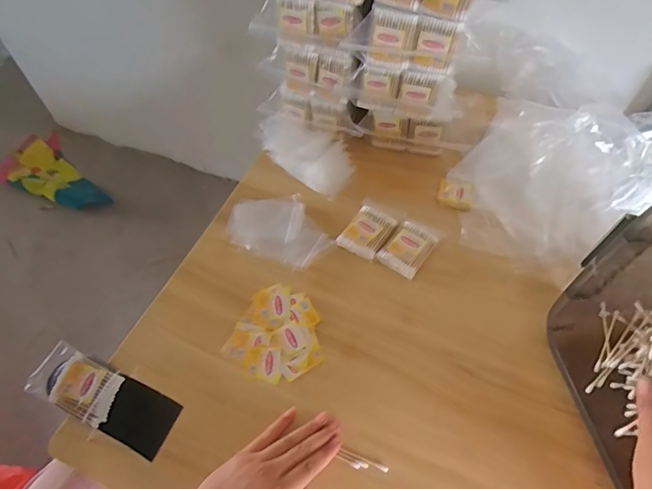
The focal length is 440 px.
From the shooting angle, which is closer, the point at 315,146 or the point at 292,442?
the point at 292,442

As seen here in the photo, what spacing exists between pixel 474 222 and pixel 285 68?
36.0cm

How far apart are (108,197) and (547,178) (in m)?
1.203

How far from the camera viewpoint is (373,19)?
0.557 m

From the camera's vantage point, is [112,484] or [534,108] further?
[534,108]

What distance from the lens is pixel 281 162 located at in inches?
26.35

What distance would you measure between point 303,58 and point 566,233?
1.430 ft

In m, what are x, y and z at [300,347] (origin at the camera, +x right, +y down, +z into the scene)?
(-0.031, 0.125, 0.535)

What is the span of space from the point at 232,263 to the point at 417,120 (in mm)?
346

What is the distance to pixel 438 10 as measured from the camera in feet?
1.718

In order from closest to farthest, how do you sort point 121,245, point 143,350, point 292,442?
point 292,442
point 143,350
point 121,245

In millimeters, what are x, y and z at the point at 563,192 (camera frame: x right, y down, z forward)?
(306, -67, 565)

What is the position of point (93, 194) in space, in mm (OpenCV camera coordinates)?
(-680, -145, 1291)

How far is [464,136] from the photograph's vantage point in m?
0.689

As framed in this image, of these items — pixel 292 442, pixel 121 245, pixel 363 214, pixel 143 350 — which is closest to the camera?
pixel 292 442

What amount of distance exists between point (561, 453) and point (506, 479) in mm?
64

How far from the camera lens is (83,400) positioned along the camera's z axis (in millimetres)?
512

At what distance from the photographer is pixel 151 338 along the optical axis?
547 mm

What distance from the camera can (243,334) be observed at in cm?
55.0

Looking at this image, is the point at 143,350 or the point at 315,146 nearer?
the point at 143,350

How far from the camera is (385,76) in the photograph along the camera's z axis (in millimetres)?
608

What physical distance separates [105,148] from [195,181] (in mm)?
300

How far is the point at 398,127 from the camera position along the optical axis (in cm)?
67.0
